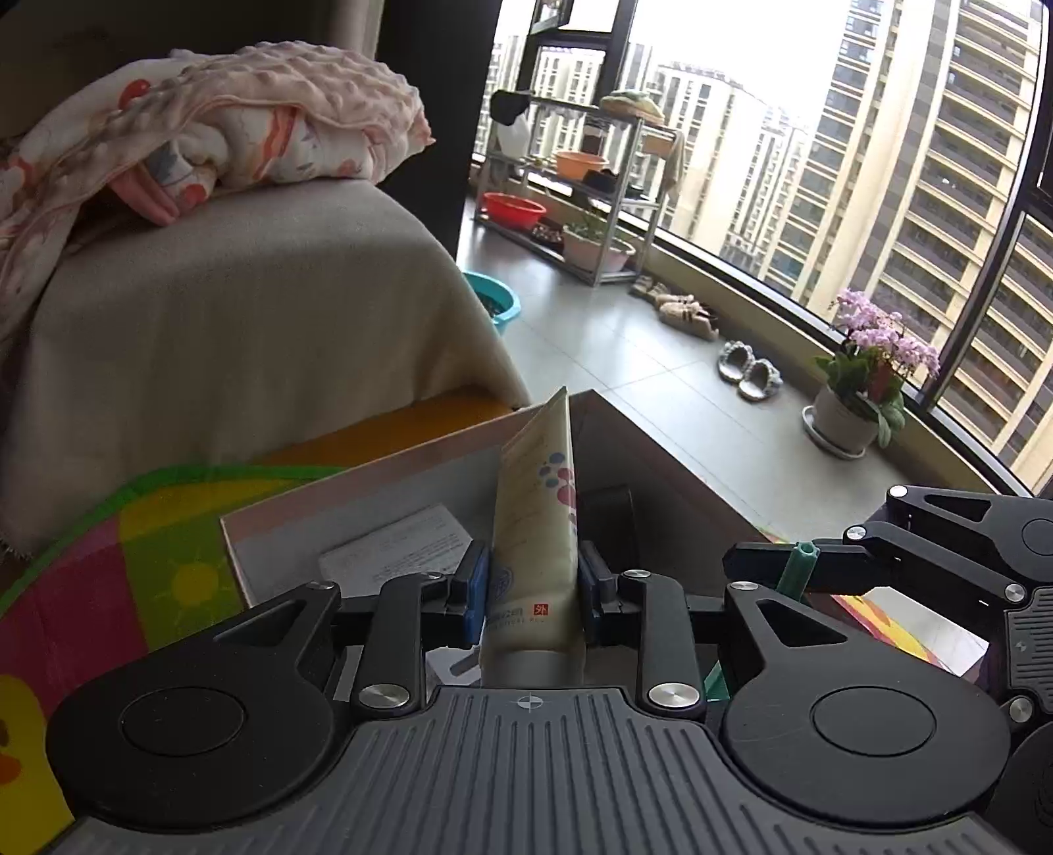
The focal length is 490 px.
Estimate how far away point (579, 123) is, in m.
2.125
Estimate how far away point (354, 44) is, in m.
0.414
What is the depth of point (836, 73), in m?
1.336
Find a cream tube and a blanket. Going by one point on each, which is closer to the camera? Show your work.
Cream tube: pixel (532, 636), depth ~ 10.8 cm
Blanket: pixel (162, 131), depth ~ 16.4 cm
Depths: 10.8 < 16.4
Answer: cream tube
